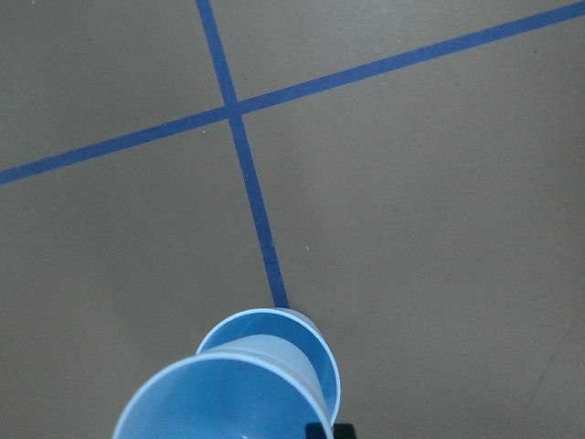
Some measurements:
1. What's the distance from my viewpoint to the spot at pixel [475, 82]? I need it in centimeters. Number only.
29.6
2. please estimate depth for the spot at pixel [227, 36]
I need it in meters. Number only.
0.315
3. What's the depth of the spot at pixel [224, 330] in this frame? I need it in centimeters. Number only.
29.4
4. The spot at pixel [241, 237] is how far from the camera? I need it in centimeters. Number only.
30.3
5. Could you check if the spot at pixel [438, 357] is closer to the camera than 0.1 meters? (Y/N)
N.
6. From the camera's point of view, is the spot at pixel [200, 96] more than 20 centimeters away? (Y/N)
Y.
